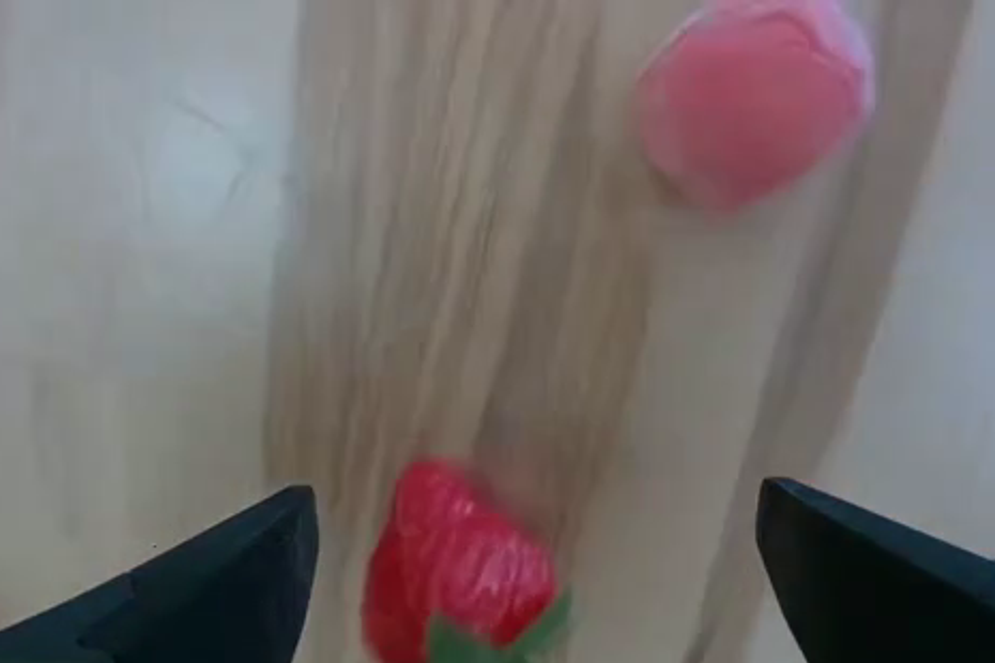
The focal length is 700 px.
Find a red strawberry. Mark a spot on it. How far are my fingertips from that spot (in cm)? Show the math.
Where the fingertips would meet: at (535, 513), depth ≈ 11.0 cm
Red strawberry: at (461, 567), depth ≈ 10.3 cm
Forward = object depth - fingertip depth = 10.3 - 11.0 = -0.7 cm
Right of the fingertips ≈ -1.2 cm
Down from the fingertips ≈ 0.7 cm
Straight-line distance = √(forward² + right² + down²) = √((-0.7)² + (-1.2)² + 0.7²) = 1.6 cm
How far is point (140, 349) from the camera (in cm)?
11.5
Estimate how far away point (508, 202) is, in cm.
11.2
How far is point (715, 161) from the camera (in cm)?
10.3
